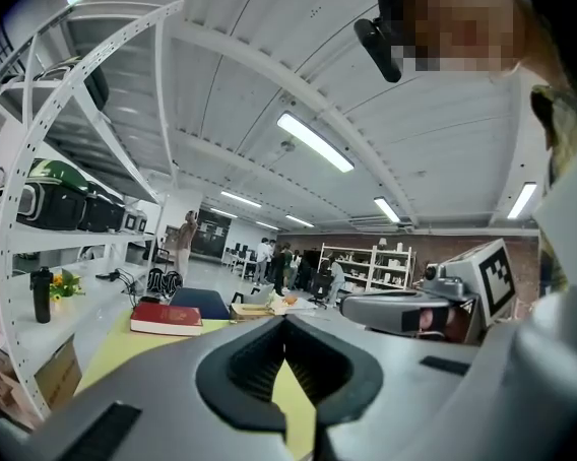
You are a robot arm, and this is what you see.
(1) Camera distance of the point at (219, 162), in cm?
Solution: The camera is 322 cm from the point at (219, 162).
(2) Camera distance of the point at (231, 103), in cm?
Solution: The camera is 166 cm from the point at (231, 103).
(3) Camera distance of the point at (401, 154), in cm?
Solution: The camera is 188 cm from the point at (401, 154).
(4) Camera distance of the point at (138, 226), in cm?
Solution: The camera is 125 cm from the point at (138, 226).
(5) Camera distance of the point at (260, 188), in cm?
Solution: The camera is 421 cm from the point at (260, 188).
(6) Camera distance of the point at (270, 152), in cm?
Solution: The camera is 265 cm from the point at (270, 152).
